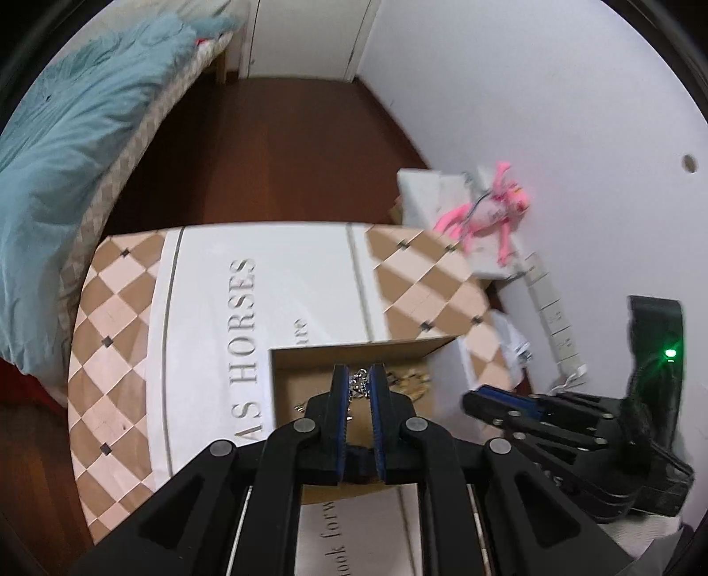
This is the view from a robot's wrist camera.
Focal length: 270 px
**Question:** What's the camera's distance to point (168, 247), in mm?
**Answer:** 280 mm

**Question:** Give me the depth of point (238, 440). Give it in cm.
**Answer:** 21.7 cm

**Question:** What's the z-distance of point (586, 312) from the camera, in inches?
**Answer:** 22.5 in

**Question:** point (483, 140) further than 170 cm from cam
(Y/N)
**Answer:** N

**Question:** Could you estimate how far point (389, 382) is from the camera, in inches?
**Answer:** 11.1 in

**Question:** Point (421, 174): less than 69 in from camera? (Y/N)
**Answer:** Y

